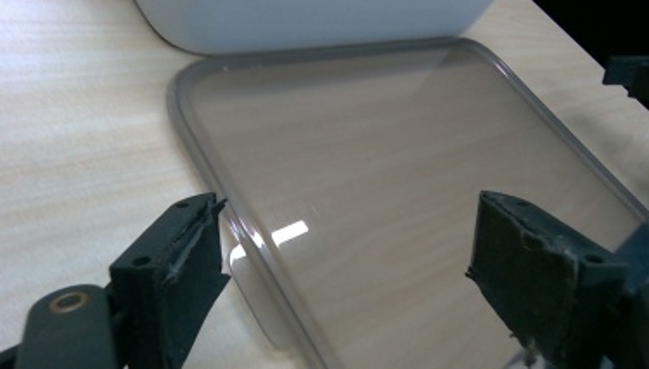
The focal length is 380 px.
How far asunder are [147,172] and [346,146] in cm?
10.5

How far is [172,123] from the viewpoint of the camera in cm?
17.0

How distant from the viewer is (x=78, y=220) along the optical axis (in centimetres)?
13.0

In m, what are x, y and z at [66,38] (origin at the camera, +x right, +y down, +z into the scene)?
(-0.119, -0.067, 0.171)

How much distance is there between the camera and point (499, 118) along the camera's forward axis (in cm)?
31.1

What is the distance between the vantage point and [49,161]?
0.449 ft

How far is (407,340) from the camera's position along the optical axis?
15.9 centimetres

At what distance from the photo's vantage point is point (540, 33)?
1.664ft

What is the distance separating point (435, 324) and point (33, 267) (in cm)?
15.6

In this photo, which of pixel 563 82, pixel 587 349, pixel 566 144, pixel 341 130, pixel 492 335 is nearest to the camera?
pixel 587 349

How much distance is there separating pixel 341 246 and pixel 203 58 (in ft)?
0.411

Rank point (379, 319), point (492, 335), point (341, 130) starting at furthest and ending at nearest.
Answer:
point (341, 130), point (492, 335), point (379, 319)

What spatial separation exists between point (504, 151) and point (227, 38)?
0.213 m

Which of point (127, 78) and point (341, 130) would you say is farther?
point (341, 130)

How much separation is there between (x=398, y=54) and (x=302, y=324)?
0.760 ft

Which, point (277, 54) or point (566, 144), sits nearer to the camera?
point (277, 54)

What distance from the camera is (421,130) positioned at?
252 millimetres

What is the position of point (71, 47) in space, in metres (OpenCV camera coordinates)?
(-0.116, -0.063, 0.170)

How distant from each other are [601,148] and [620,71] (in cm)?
8.8

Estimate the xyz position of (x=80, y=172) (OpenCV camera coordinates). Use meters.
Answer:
(-0.092, -0.005, 0.140)

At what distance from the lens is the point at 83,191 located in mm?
136

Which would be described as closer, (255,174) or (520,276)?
(520,276)

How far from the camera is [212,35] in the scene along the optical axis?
18.6cm
